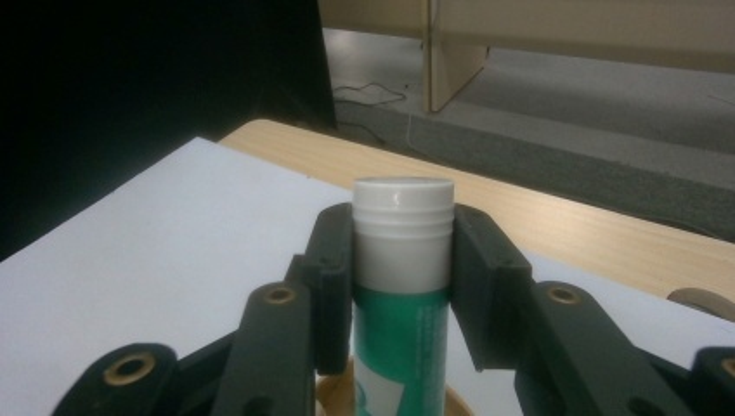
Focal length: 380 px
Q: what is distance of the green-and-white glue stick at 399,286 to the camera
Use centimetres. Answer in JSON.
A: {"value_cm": 7.7}
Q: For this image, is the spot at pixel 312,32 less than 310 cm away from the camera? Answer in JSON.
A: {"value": true}
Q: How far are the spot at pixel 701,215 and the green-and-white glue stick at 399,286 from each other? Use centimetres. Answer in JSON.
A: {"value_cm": 156.4}
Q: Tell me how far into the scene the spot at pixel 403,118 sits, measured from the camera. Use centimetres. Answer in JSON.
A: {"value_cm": 178.7}
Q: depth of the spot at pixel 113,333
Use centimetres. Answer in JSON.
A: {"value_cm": 28.6}
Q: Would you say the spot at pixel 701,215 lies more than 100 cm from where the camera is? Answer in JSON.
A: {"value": true}
